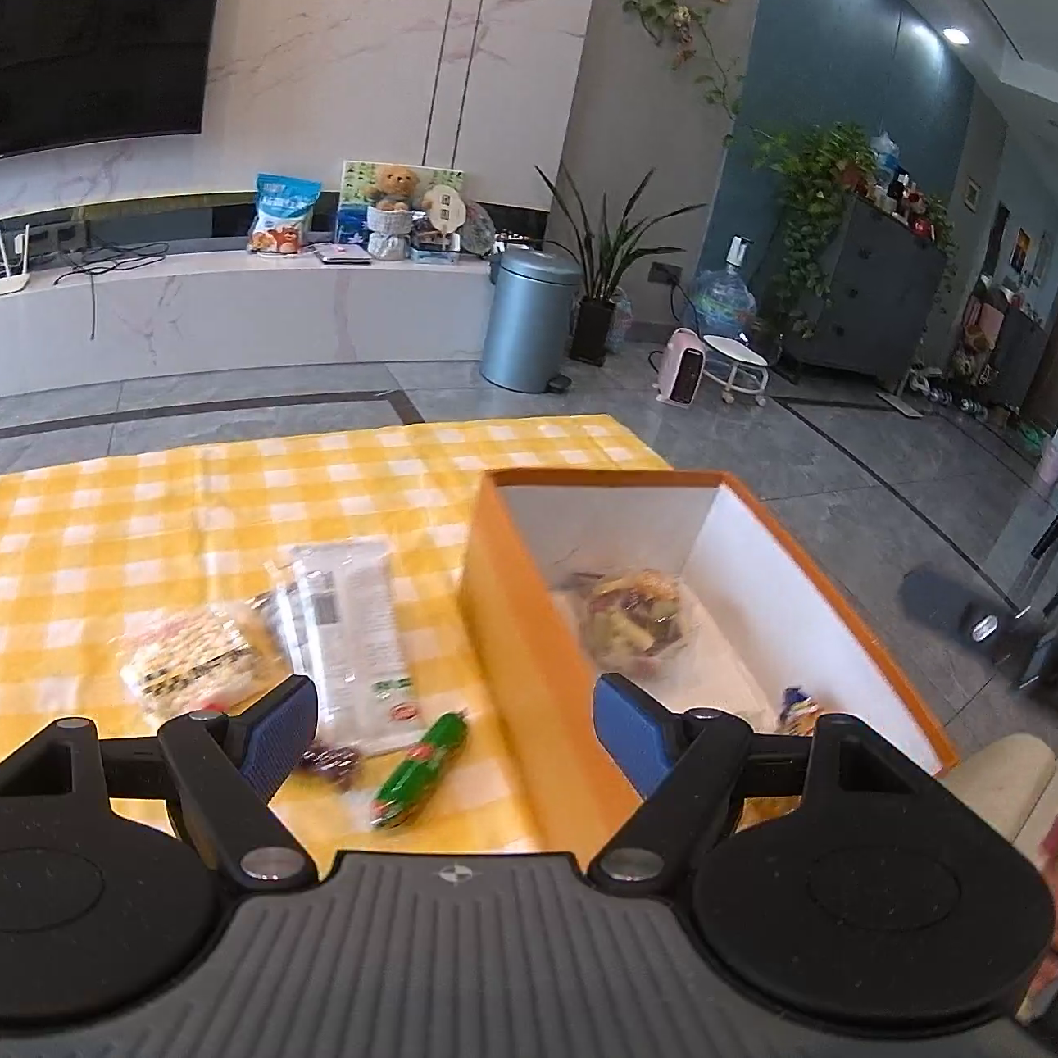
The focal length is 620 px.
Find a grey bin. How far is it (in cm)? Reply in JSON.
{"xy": [535, 283], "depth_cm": 164.9}
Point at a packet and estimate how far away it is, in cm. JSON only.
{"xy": [285, 202], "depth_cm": 161.4}
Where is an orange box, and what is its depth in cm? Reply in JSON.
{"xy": [540, 527], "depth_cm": 45.3}
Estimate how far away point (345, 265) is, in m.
1.651
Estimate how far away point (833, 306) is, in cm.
233.1
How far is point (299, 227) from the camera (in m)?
1.670
